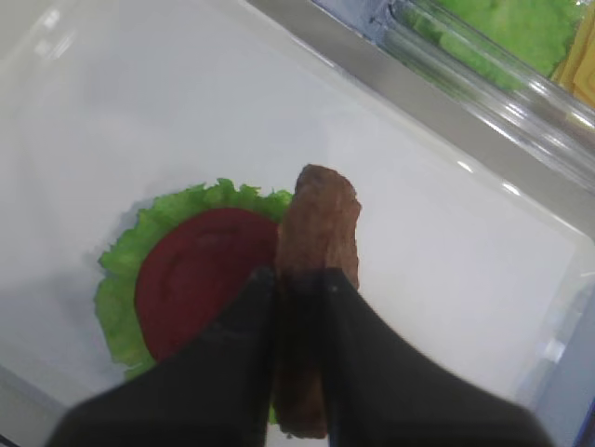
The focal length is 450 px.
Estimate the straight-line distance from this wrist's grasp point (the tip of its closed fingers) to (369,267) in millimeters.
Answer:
132

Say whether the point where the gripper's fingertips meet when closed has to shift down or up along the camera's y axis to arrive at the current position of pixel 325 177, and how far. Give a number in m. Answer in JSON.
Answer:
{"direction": "up", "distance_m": 0.034}

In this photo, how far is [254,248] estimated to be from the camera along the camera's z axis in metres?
0.20

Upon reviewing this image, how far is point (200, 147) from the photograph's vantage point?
245 mm

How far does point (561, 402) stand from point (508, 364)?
0.03m

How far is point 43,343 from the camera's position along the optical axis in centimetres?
21.8

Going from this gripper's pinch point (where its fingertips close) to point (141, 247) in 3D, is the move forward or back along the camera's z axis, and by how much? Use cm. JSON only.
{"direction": "forward", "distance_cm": 8.4}

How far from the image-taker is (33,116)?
0.768 feet

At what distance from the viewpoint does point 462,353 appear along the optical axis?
0.25 m

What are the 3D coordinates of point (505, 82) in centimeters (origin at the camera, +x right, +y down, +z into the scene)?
(10.2, -6.3, 22.6)

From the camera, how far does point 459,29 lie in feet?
0.71

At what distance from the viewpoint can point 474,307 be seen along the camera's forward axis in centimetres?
25.5

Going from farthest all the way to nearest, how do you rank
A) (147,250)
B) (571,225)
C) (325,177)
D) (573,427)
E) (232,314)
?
(571,225) > (573,427) > (147,250) > (325,177) > (232,314)

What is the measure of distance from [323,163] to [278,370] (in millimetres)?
155

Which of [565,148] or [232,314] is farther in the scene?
[565,148]

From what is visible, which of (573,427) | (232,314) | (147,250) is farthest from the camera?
(573,427)

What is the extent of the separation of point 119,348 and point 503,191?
222 mm

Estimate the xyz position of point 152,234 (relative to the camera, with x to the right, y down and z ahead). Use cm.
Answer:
(-6.7, 1.1, 20.7)

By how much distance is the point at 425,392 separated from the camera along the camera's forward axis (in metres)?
0.06

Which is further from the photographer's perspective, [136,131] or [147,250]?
[136,131]

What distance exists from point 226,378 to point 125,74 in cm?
22.0

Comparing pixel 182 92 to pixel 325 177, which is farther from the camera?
pixel 182 92

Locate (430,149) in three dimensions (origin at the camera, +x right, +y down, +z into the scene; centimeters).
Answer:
(7.7, -3.5, 26.6)

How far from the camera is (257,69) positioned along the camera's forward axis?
0.26m

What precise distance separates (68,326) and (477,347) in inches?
8.36

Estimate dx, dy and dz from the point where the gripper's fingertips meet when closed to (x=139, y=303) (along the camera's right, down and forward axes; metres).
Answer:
(-0.069, 0.016, 0.076)

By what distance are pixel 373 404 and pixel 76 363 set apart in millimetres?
205
